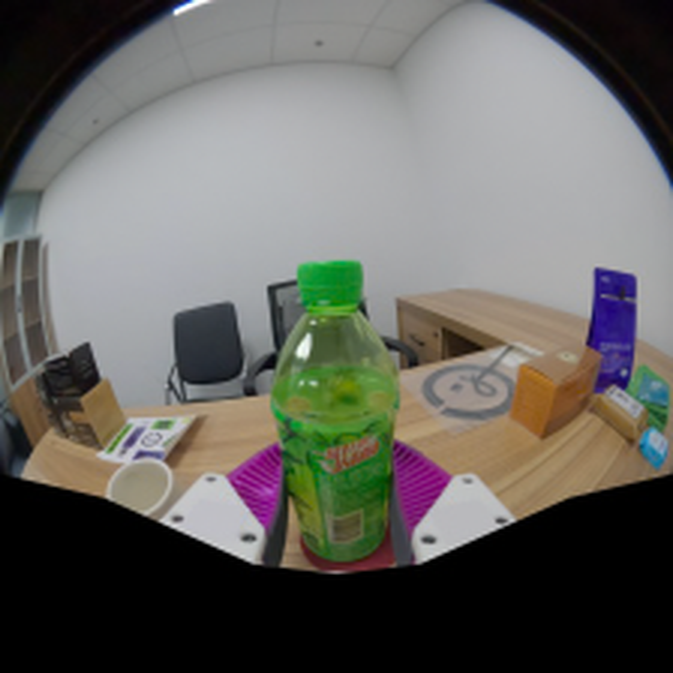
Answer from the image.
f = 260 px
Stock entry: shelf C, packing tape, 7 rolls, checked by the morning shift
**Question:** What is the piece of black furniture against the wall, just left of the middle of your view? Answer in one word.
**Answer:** Chair

**Question:** How big is the depth gap between the white paper cup at pixel (142, 482) and the spot at (371, 374) (inches)? Number only.
**Answer:** 1.9

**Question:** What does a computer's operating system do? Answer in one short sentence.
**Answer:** It manages the computer's hardware and lets programs run on it.

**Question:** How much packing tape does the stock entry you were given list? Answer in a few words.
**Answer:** 7 rolls

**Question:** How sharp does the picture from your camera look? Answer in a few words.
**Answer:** Slightly soft and low-resolution

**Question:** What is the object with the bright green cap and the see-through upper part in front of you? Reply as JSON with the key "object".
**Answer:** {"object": "bottle"}

